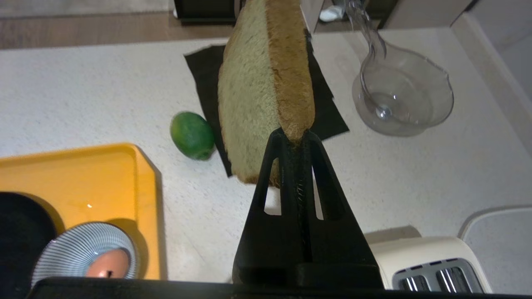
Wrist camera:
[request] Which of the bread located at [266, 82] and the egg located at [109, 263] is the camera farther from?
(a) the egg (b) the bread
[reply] a
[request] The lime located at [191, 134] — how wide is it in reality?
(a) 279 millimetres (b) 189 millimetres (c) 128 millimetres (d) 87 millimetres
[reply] d
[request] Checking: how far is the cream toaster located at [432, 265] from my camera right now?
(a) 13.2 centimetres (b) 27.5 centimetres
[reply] b
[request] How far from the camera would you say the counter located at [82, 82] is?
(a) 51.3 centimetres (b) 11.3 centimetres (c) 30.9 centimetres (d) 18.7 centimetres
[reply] a
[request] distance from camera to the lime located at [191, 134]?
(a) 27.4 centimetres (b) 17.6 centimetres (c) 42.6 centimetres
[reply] c
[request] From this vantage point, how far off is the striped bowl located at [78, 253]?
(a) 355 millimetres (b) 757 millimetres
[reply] a
